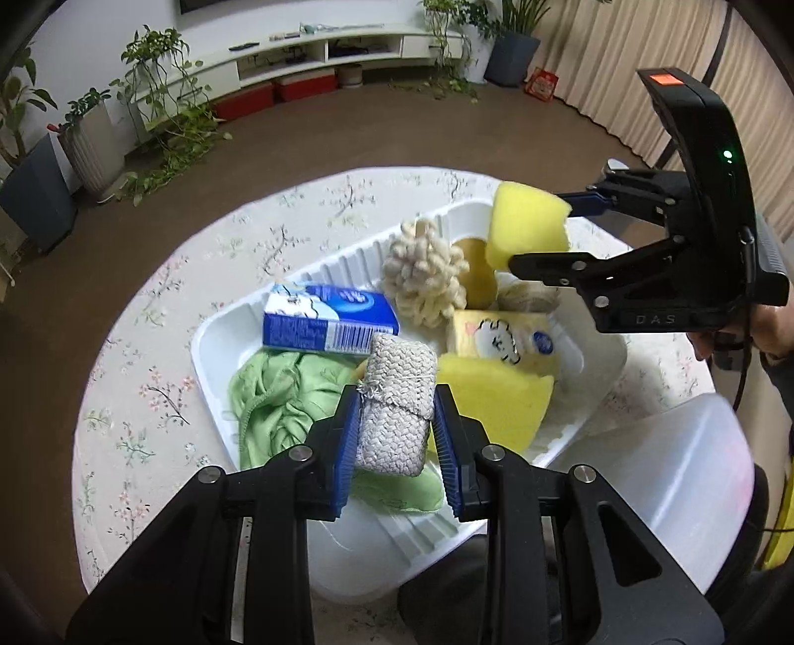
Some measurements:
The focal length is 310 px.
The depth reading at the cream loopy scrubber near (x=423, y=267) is 0.180 metres.
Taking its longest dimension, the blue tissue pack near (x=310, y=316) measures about 0.072 metres.
